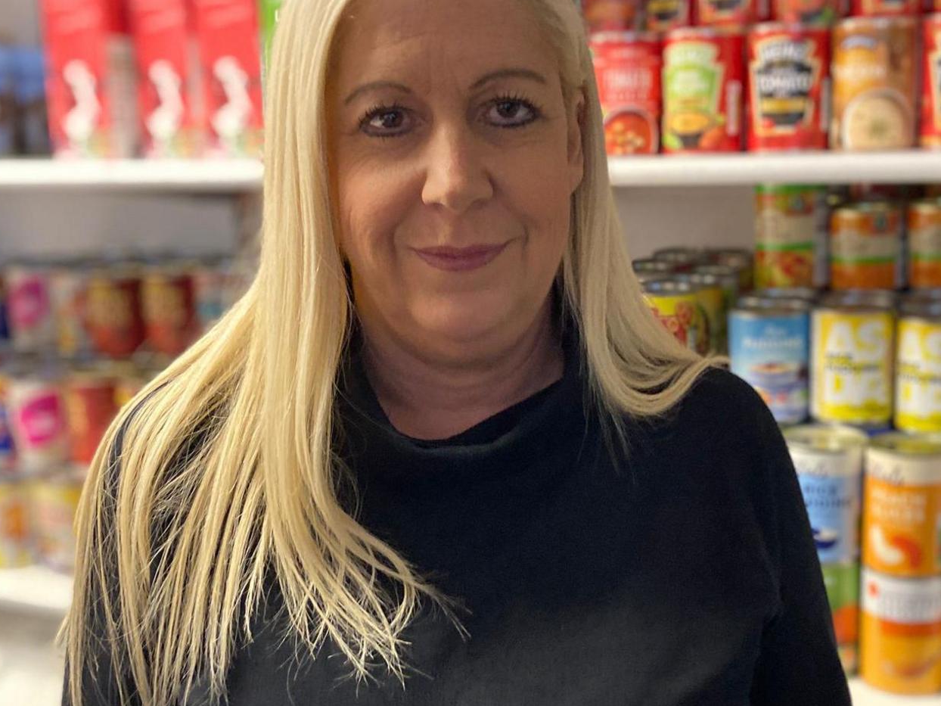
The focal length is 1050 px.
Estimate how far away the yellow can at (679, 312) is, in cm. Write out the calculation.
Opposite edges: (647, 281), (706, 354)
Real span ≈ 11.2 cm
Span in the image = √((706 - 647)² + (354 - 281)²) = 94 px
Distance from the camera = focal length · real span / span in the image = 1050 · 11.2 / 94 = 125.1 cm
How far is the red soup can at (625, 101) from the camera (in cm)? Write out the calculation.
Opposite edges: (624, 31), (631, 156)
Real span ≈ 15.2 cm
Span in the image = √((631 - 624)² + (156 - 31)²) = 125 px
Distance from the camera = focal length · real span / span in the image = 1050 · 15.2 / 125 = 127.7 cm
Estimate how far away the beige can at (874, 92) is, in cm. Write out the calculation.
Opposite edges: (874, 16), (874, 152)
Real span ≈ 15.5 cm
Span in the image = 152 - 16 = 136 px
Distance from the camera = focal length · real span / span in the image = 1050 · 15.5 / 136 = 119.7 cm
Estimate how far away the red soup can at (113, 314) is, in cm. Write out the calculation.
Opposite edges: (109, 269), (116, 359)
Real span ≈ 15.0 cm
Span in the image = √((116 - 109)² + (359 - 269)²) = 90 px
Distance from the camera = focal length · real span / span in the image = 1050 · 15.0 / 90 = 175.0 cm
